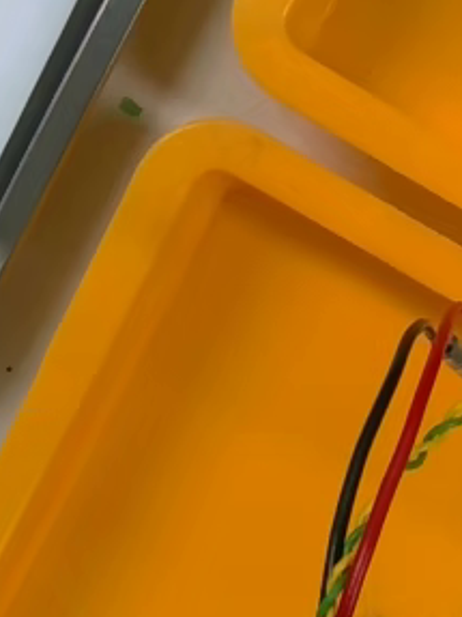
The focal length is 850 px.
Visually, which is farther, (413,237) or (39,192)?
(39,192)

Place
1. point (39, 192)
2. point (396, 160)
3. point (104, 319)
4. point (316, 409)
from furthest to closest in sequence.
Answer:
point (316, 409) → point (39, 192) → point (104, 319) → point (396, 160)

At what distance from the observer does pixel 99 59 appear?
286 millimetres

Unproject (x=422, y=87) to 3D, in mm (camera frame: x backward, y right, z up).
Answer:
(-299, 68, 79)

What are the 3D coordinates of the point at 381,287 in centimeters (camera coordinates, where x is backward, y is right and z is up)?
(-31.5, 5.7, 0.8)

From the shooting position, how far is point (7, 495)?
27.6 cm

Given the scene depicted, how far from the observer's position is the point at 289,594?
1.111 ft

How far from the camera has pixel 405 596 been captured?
1.091ft

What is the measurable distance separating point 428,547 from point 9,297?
19.0cm

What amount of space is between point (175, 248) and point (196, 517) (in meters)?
0.120

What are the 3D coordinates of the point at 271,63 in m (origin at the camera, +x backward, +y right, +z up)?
(-0.242, 0.012, 0.069)

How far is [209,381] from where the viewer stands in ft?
1.078

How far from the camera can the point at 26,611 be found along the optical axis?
0.353 metres

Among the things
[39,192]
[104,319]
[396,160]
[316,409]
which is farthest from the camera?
[316,409]

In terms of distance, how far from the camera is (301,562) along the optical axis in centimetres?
33.6

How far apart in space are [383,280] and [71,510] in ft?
0.503

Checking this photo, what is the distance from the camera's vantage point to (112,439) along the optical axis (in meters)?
0.337

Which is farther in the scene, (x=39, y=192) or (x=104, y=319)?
(x=39, y=192)

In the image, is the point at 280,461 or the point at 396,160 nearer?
the point at 396,160

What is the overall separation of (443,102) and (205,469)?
165 mm

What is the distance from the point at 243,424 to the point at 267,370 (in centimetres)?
2.3

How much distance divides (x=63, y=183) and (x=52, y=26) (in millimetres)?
55

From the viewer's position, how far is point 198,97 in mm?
313
